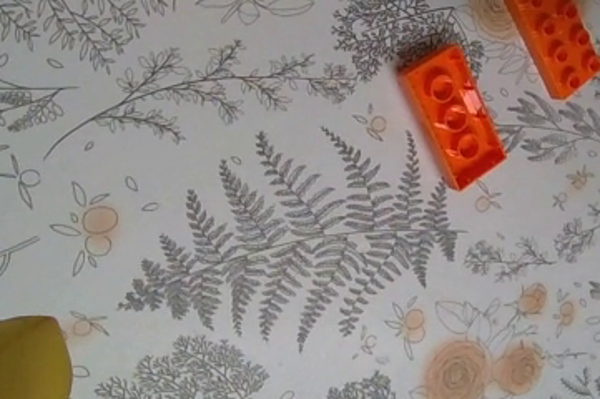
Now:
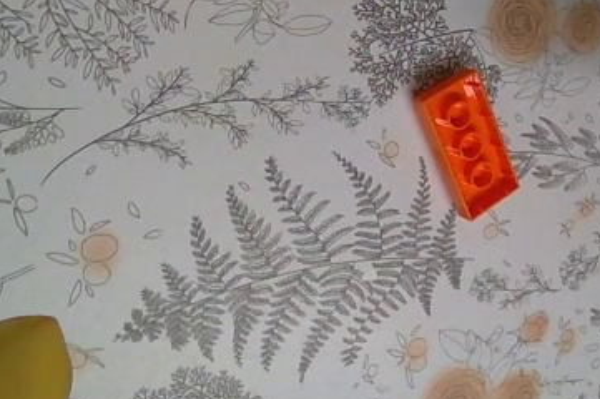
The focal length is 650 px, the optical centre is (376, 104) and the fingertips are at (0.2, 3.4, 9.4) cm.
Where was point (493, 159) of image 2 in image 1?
[480, 131]
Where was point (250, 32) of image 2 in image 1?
[235, 13]
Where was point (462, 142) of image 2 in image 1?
[447, 114]
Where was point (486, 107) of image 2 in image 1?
[470, 82]
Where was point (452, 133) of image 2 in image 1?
[437, 106]
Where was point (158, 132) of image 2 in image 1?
[152, 109]
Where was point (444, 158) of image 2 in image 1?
[430, 131]
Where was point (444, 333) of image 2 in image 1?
[441, 305]
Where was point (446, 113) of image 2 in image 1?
[429, 87]
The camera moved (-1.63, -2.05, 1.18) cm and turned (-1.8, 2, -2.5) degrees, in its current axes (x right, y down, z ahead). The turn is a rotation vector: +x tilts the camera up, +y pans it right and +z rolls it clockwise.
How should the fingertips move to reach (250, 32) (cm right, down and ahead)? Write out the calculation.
Same point in image 1: (235, 13)
Lens distortion: small
With the camera's turn undone = (235, 13) rotated by (1.8, -2, 2.5) degrees = (215, -15)
Parallax in y = -15 - 32 = -47 px
Pixels from centre = -15 - 104 = -119 px
Depth = (focal length * move down - pixels from centre * move ahead) / parallax = (650 * (-2.05) - (-119) * 1.18) / (-47) = (-1332.5 - (-140.42)) / (-47) = -1192.08 / (-47) = 25.4 cm
Right of the camera = (x - centre x) * depth / focal length = (250 - 376) * 25.4 / 650 = -4.9 cm
Down from the camera = (y - centre y) * depth / focal length = (32 - 104) * 25.4 / 650 = -2.8 cm
Offset = (right, down, depth) - fingertips = (-4.9, -2.8, 25.4) - (0.2, 3.4, 9.4) = (-5.1, -6.2, 16.0) cm
Is that point where the fingertips would close? no
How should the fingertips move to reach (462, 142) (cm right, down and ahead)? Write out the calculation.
Same point in image 1: (447, 114)
Lens distortion: small
With the camera's turn undone = (447, 114) rotated by (1.8, -2, 2.5) degrees = (424, 96)
Parallax in y = 96 - 142 = -46 px
Pixels from centre = 96 - 104 = -8 px
Depth = (focal length * move down - pixels from centre * move ahead) / parallax = (650 * (-2.05) - (-8) * 1.18) / (-46) = (-1332.5 - (-9.44)) / (-46) = -1323.06 / (-46) = 28.8 cm
Right of the camera = (x - centre x) * depth / focal length = (462 - 376) * 28.8 / 650 = 3.8 cm
Down from the camera = (y - centre y) * depth / focal length = (142 - 104) * 28.8 / 650 = 1.7 cm
Offset = (right, down, depth) - fingertips = (3.8, 1.7, 28.8) - (0.2, 3.4, 9.4) = (3.6, -1.7, 19.4) cm
Is that point where the fingertips would close? no
